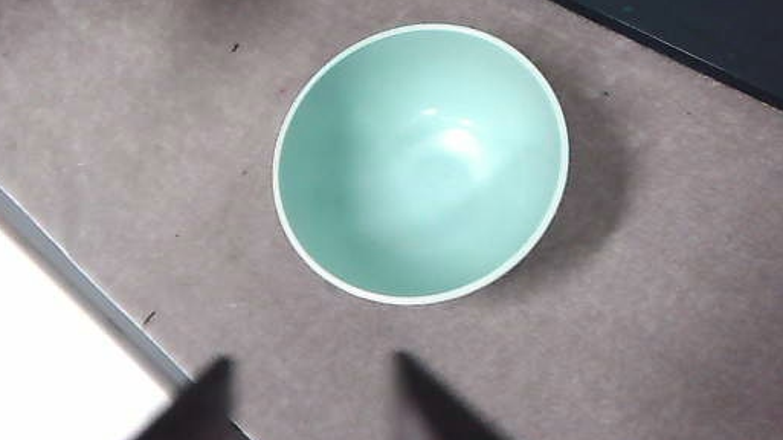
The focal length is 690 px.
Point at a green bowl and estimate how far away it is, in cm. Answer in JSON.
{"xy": [422, 155], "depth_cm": 33.6}
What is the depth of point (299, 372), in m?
0.329
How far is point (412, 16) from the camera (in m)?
0.363
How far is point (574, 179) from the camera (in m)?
0.312
